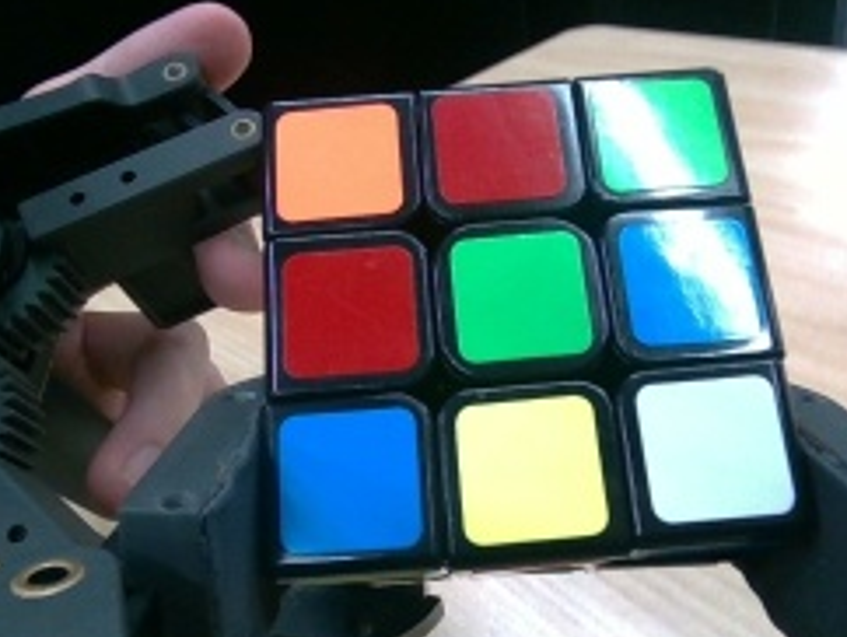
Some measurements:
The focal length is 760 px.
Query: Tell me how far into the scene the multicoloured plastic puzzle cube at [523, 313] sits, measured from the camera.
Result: approximately 3.3 inches
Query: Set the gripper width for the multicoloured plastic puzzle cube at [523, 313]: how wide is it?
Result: approximately 2.2 inches
